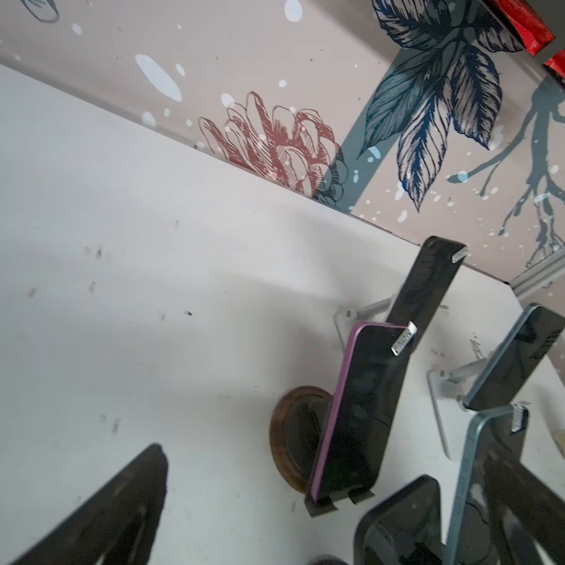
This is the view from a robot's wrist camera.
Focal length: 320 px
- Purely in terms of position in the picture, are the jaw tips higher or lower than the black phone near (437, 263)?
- lower
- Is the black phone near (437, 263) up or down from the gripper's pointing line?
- down
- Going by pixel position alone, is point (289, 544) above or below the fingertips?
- below
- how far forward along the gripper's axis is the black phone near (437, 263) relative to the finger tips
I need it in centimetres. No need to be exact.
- 24 cm
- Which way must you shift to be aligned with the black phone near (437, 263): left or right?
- right
